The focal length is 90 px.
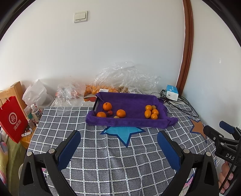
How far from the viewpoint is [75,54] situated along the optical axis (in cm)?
48.9

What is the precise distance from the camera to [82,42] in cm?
45.2

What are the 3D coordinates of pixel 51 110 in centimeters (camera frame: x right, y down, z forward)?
(-34.3, 3.0, 37.9)

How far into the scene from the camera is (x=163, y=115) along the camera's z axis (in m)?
0.390

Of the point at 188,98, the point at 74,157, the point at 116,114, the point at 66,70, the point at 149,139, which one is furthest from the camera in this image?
the point at 188,98

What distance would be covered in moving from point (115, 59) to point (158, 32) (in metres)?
0.371

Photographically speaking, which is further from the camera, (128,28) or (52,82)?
(52,82)

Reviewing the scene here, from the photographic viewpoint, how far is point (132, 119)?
0.356m

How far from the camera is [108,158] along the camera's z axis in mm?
248

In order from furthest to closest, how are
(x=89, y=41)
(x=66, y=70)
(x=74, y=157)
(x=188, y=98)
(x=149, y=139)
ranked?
1. (x=188, y=98)
2. (x=66, y=70)
3. (x=89, y=41)
4. (x=149, y=139)
5. (x=74, y=157)

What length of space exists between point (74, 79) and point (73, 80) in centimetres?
1.1

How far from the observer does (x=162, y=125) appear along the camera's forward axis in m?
0.360

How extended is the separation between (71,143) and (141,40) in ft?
2.130

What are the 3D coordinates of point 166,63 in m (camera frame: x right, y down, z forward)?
(0.360, -0.317, 0.591)

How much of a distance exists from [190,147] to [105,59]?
0.659 meters

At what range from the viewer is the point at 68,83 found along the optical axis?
468mm

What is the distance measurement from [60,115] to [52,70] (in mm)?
386

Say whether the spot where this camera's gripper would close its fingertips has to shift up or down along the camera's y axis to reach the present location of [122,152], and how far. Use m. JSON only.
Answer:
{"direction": "down", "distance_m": 0.120}

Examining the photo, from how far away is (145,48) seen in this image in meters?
0.525

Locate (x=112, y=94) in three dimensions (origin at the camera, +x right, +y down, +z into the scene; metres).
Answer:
(-0.036, -0.059, 0.510)

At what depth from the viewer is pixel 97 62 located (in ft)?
1.787

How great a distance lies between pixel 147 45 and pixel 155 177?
695 millimetres

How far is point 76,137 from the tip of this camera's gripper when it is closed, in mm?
62

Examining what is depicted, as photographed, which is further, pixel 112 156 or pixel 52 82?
pixel 52 82

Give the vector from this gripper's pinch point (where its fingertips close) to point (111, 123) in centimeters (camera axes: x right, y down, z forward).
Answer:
(-3.0, 4.0, 22.5)

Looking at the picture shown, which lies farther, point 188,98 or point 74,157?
point 188,98

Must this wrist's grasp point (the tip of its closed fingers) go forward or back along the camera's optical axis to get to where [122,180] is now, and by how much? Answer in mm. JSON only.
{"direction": "forward", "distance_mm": 63}
